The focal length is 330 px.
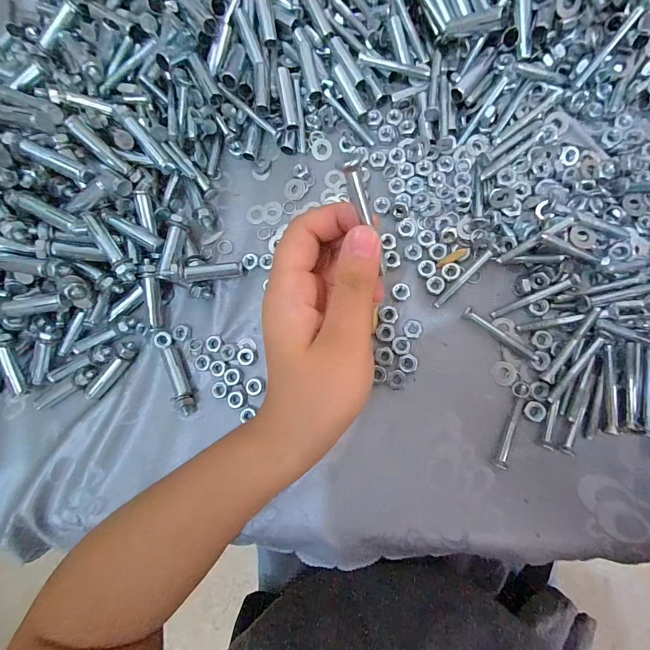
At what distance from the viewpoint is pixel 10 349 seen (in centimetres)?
27.2

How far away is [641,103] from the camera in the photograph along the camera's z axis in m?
0.225

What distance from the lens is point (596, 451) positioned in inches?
7.80

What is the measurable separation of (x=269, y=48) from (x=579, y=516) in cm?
41.0

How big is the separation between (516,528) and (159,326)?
0.969 feet

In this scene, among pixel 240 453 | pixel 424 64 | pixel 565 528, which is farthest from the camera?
pixel 424 64

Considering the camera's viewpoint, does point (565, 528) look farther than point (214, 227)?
No

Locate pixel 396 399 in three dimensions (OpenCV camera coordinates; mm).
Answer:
(52, 54, 230)

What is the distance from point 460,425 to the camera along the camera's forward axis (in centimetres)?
22.1

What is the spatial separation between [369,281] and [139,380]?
213mm

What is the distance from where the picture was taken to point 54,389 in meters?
0.277

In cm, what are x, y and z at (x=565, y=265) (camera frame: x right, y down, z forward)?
(16.8, -4.0, 21.8)

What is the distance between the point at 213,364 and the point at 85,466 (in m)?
0.127

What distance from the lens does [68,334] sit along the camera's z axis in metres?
0.277

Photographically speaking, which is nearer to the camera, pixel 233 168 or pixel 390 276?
pixel 390 276

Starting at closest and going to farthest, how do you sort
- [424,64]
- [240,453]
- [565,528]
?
[240,453] < [565,528] < [424,64]

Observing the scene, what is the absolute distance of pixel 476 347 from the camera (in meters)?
0.224

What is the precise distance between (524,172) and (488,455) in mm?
201

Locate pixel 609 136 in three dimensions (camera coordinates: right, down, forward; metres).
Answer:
(0.198, -0.131, 0.220)

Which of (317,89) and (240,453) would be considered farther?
(317,89)

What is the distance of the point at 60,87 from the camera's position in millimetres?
250

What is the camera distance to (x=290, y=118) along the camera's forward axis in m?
0.259

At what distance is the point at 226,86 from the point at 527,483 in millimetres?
357
